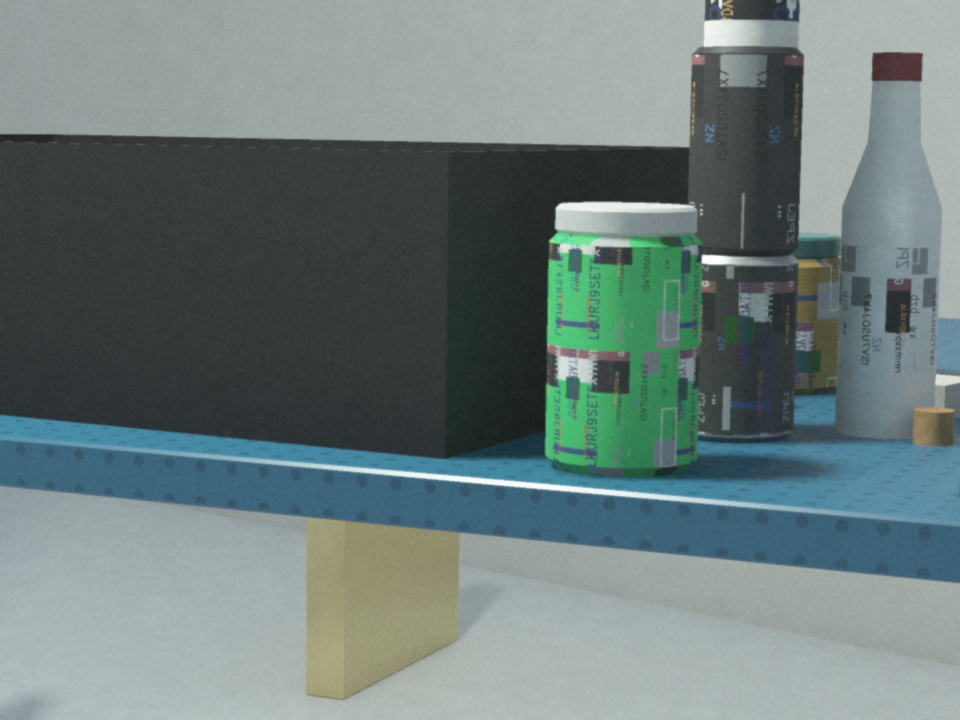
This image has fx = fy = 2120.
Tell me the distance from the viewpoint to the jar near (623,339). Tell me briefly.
3.6 feet, roughly.
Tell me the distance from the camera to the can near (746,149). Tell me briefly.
Depth: 4.0 feet.
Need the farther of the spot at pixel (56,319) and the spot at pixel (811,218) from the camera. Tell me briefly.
It would be the spot at pixel (811,218).
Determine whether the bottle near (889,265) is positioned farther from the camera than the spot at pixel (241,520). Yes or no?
No
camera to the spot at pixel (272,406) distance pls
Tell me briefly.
Around 4.0 feet.
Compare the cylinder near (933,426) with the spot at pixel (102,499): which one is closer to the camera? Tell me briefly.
The cylinder near (933,426), it seems.
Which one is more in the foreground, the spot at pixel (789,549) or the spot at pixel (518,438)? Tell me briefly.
the spot at pixel (789,549)
